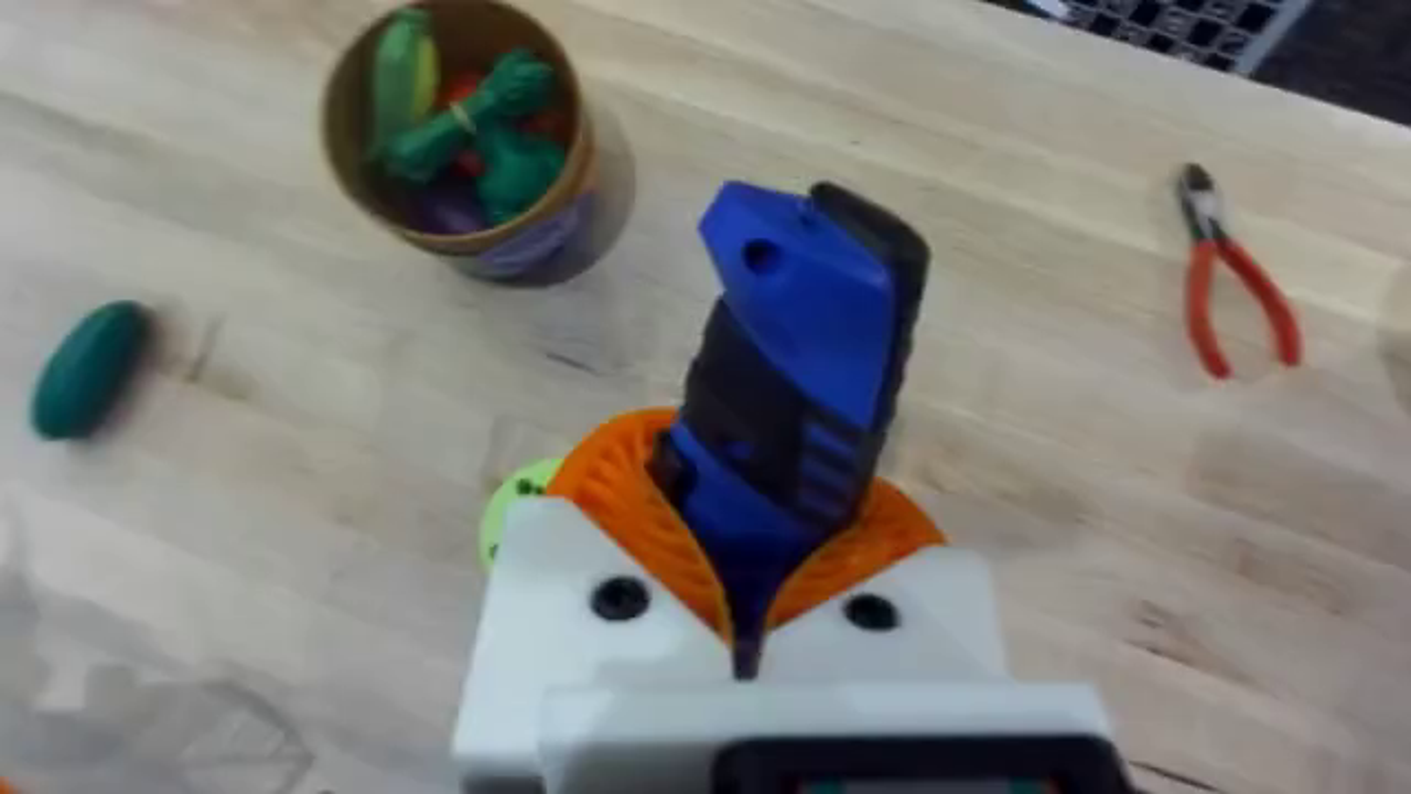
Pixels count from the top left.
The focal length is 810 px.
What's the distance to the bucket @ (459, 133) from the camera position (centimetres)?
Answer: Depth: 42.6 centimetres.
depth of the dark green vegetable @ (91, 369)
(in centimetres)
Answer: 46.5 centimetres or so.
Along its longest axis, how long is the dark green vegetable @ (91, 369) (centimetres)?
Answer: 9.1 centimetres, roughly.
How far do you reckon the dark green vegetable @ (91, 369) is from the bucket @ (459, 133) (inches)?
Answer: Somewhere around 10.2 inches.
